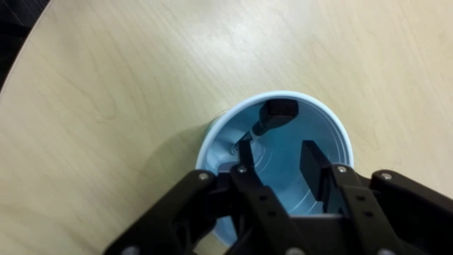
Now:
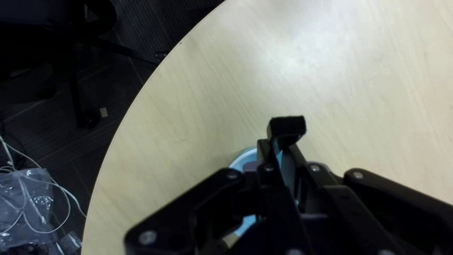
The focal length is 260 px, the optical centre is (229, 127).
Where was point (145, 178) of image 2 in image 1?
[56, 186]
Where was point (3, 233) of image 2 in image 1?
out of view
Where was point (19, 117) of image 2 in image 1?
out of view
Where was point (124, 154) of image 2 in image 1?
[12, 153]
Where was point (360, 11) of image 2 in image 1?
out of view
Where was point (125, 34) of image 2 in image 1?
[26, 11]
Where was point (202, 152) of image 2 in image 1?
[144, 132]
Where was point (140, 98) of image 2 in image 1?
[24, 58]
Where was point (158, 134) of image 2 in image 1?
[67, 113]
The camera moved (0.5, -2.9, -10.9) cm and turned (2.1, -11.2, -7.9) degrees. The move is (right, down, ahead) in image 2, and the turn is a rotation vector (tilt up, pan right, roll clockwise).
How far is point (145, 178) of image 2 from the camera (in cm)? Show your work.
Match in image 1: (56, 186)
Lens distortion: small
Corrected for the turn = (56, 186) rotated by (-2.1, 11.2, 7.9) degrees = (114, 171)
Disparity in x = 114 - 145 = -31 px
Pixels from centre = 114 - 229 = -115 px
Depth = (focal length · move right - pixels from centre · move ahead) / disparity = (260 · 0.5 - (-115) · (-10.9)) / (-31) = (130 - 1253.5) / (-31) = -1123.5 / (-31) = 36.2 cm
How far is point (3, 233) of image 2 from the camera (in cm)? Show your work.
Match in image 1: out of view, so can't triangulate
Depth ≈ 106.1 cm
